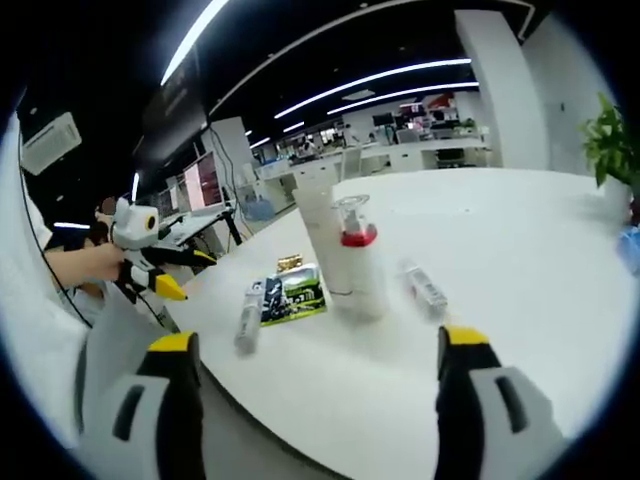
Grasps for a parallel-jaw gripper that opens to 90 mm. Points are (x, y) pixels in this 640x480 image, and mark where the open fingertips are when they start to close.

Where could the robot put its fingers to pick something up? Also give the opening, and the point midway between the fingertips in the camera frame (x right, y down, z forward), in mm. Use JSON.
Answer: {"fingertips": [[236, 327], [271, 319]], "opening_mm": 68, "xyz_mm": [-110, 143, 321]}

